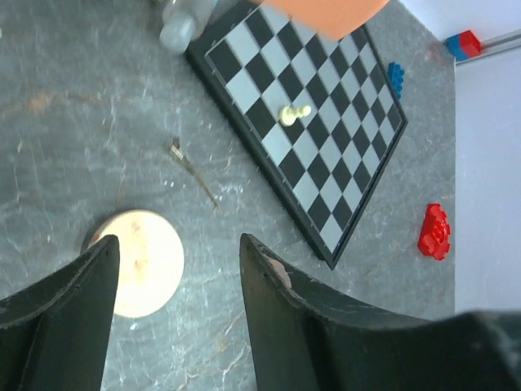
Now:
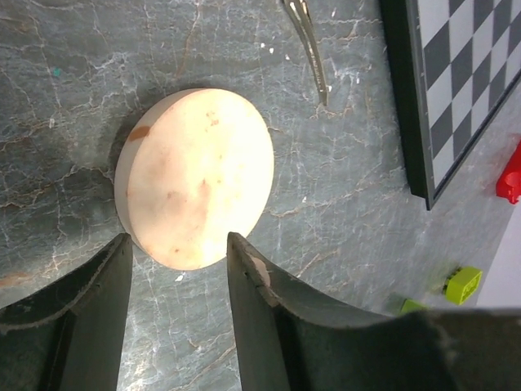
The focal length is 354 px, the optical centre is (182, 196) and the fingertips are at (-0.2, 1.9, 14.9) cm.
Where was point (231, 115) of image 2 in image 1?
[147, 223]
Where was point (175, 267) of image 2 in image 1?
[127, 316]
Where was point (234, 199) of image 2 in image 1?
[157, 271]
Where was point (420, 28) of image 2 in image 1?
[270, 156]
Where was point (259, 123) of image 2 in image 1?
[166, 225]
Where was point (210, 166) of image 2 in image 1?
[138, 252]
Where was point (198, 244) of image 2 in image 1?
[138, 300]
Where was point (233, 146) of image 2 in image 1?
[152, 239]
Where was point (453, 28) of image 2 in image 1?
[298, 151]
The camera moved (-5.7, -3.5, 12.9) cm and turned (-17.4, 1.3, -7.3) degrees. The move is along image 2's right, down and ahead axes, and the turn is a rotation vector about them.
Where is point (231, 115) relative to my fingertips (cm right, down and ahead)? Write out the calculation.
In image 1: (147, 223)
Lens distortion: small
Corrected for the turn = (147, 223) rotated by (17.4, -1.3, 7.3) degrees = (142, 109)
Parallax in x = 142 − 231 = -89 px
Pixels from centre = 142 − 182 = -40 px
Depth = (focal length × move right − pixels from centre × move ahead) / parallax = (354 × (-5.7) − (-40) × 12.9) / (-89) = (-2017.8 − (-516)) / (-89) = -1501.8 / (-89) = 16.9 cm
Right of the camera = (x − centre x) × depth / focal length = (231 − 182) × 16.9 / 354 = 2.3 cm
Down from the camera = (y − centre y) × depth / focal length = (115 − 196) × 16.9 / 354 = -3.9 cm
Offset = (right, down, depth) − fingertips = (2.3, -3.9, 16.9) − (-0.2, 1.9, 14.9) = (2.5, -5.8, 2.0) cm
Between the fingers? no
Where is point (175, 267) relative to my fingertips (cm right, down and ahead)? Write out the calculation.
In image 1: (127, 316)
Lens distortion: small
Corrected for the turn = (127, 316) rotated by (17.4, -1.3, 7.3) degrees = (114, 197)
Parallax in y = 197 − 267 = -70 px
Pixels from centre = 197 − 196 = 1 px
Depth = (focal length × move down − pixels from centre × move ahead) / parallax = (354 × (-3.5) − 1 × 12.9) / (-70) = (-1239 − 12.9) / (-70) = -1251.9 / (-70) = 17.9 cm
Right of the camera = (x − centre x) × depth / focal length = (175 − 182) × 17.9 / 354 = -0.4 cm
Down from the camera = (y − centre y) × depth / focal length = (267 − 196) × 17.9 / 354 = 3.6 cm
Offset = (right, down, depth) − fingertips = (-0.4, 3.6, 17.9) − (-0.2, 1.9, 14.9) = (-0.2, 1.7, 3.0) cm
Between the fingers? no
